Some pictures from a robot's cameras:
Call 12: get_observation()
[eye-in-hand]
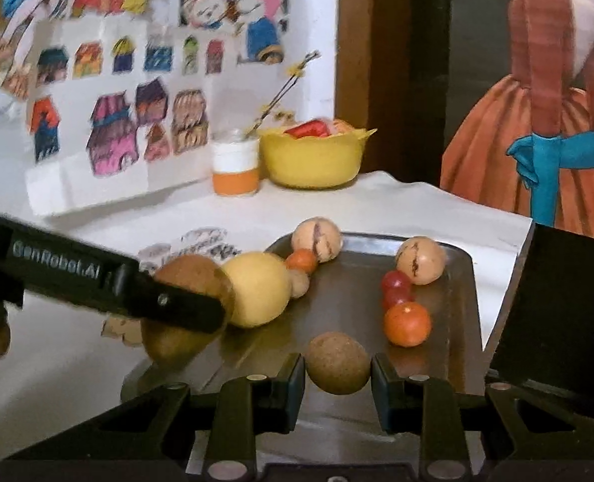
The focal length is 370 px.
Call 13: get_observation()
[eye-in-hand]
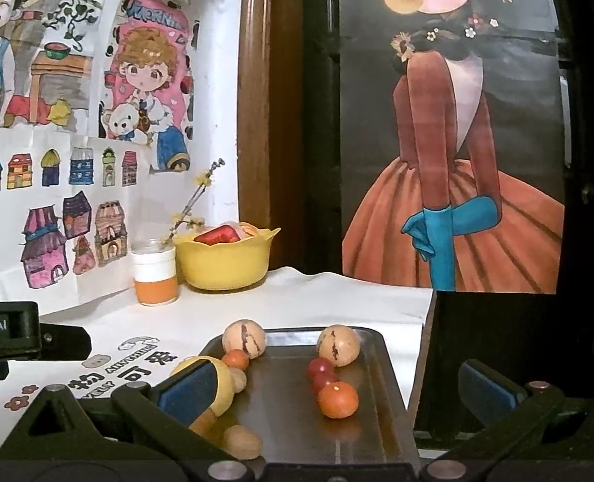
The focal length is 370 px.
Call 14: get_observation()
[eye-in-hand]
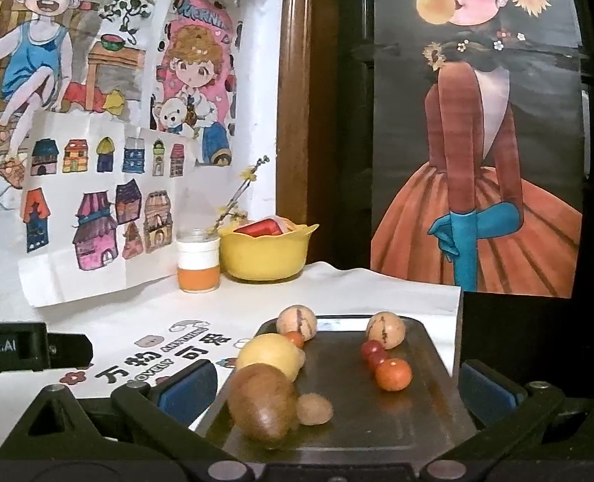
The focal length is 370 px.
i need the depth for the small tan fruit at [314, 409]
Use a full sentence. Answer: By my estimate, the small tan fruit at [314, 409] is 26.4cm from the camera.
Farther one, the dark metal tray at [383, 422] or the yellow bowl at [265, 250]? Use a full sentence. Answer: Ranking the dark metal tray at [383, 422] and the yellow bowl at [265, 250] by depth, the farther comes out as the yellow bowl.
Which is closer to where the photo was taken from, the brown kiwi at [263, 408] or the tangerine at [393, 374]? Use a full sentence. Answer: Looking at the brown kiwi at [263, 408] and the tangerine at [393, 374], the camera sits closer to the brown kiwi.
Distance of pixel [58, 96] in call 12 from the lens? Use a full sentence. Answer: The z-distance from the camera to pixel [58, 96] in call 12 is 38.4cm.
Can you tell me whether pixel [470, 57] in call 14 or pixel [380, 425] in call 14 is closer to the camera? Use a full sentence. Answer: The nearer to the camera, of pixel [470, 57] in call 14 and pixel [380, 425] in call 14, is pixel [380, 425] in call 14.
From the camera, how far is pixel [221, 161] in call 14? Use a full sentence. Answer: The picture puts pixel [221, 161] in call 14 at a depth of 78.7cm.
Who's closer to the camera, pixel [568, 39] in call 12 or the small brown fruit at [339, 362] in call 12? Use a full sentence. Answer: Comparing pixel [568, 39] in call 12 and the small brown fruit at [339, 362] in call 12, the smaller distance from the camera belongs to the small brown fruit at [339, 362] in call 12.
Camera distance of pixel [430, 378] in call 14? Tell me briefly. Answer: From the lens, pixel [430, 378] in call 14 is about 31.6cm away.
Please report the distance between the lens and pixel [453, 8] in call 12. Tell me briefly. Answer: The camera is separated from pixel [453, 8] in call 12 by 71.0cm.
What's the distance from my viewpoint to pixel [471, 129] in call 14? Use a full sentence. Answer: In camera coordinates, pixel [471, 129] in call 14 has a depth of 88.2cm.
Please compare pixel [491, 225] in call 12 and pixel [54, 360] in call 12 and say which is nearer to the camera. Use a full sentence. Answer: Weighing pixel [491, 225] in call 12 against pixel [54, 360] in call 12 for camera distance, the nearer is pixel [54, 360] in call 12.
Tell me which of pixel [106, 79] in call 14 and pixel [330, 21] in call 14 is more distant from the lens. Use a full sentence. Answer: Of pixel [106, 79] in call 14 and pixel [330, 21] in call 14, the camera is farther from pixel [330, 21] in call 14.
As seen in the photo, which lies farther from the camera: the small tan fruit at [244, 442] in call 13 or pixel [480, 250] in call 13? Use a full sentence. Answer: Measured from the camera, the farther of the small tan fruit at [244, 442] in call 13 and pixel [480, 250] in call 13 is pixel [480, 250] in call 13.
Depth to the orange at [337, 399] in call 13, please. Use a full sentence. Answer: The z-distance from the camera to the orange at [337, 399] in call 13 is 27.1cm.
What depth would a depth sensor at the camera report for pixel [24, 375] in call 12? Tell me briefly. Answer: From the lens, pixel [24, 375] in call 12 is about 21.0cm away.
